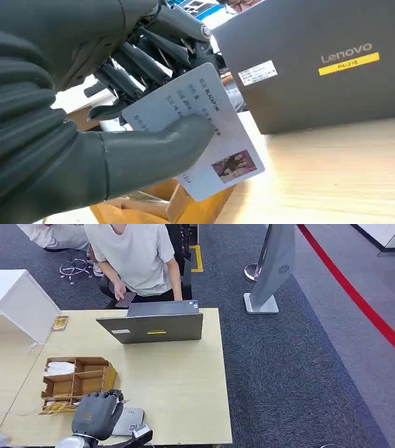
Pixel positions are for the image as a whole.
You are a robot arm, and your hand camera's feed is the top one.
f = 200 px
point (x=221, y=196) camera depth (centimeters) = 30.7
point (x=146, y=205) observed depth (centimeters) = 23.8
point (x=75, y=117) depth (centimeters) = 115.2
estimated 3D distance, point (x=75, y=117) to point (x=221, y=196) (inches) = 44.3
